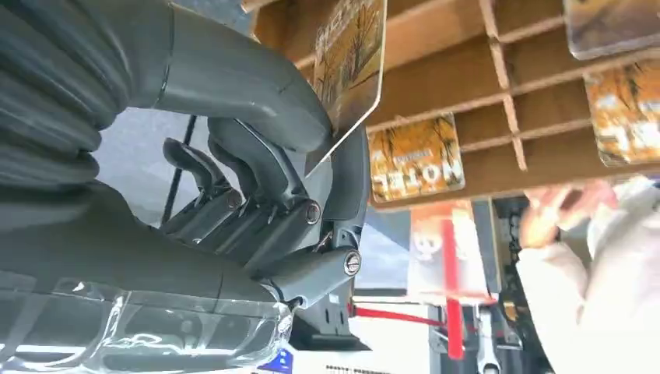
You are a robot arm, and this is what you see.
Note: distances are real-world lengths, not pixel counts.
The distance from the spot at x=424, y=240 to the spot at x=419, y=245 is 0.008 metres.
The photo places the spot at x=430, y=223 at a depth of 0.366 metres.
The spot at x=424, y=240 lies at roughly 0.364 metres from the camera.
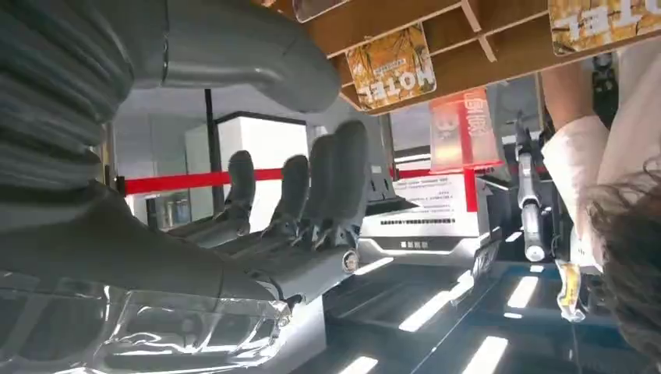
The distance from the spot at x=535, y=160 to the spot at x=554, y=238 is 0.431 metres.
The photo places the spot at x=535, y=160 at a depth of 1.844 metres.
The spot at x=554, y=238 lies at roughly 1.780 metres from the camera.
